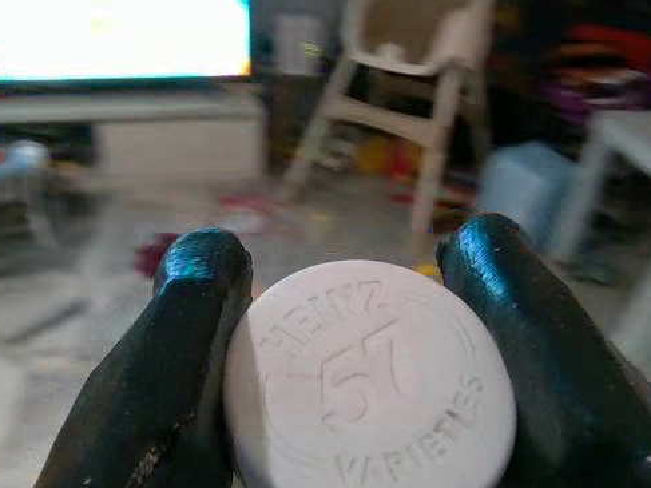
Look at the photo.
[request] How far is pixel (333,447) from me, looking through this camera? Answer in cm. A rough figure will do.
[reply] about 6 centimetres
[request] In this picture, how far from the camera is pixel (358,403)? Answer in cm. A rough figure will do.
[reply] about 7 centimetres
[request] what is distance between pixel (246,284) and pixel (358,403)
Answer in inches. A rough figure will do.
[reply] about 1 inch
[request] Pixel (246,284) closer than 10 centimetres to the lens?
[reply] yes
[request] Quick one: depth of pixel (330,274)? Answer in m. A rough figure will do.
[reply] about 0.08 metres
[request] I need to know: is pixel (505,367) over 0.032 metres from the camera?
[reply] yes
